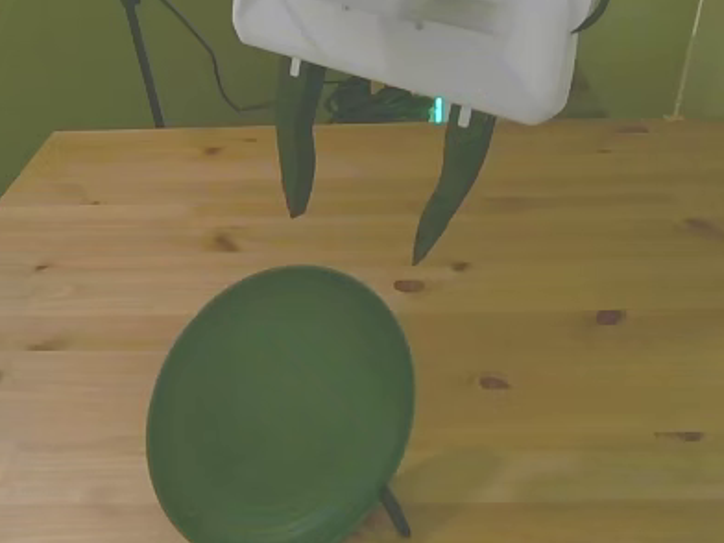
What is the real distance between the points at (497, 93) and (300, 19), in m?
0.123
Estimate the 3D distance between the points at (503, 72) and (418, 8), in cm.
5.7
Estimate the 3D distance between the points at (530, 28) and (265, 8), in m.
0.158
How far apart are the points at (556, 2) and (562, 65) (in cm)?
3.0
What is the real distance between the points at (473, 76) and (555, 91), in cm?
4.1
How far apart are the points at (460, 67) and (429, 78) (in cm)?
1.9
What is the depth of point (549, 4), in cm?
34.0
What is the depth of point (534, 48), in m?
0.347
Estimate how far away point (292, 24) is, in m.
0.410
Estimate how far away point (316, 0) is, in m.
0.400
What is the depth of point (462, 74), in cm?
36.7
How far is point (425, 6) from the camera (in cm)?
37.0
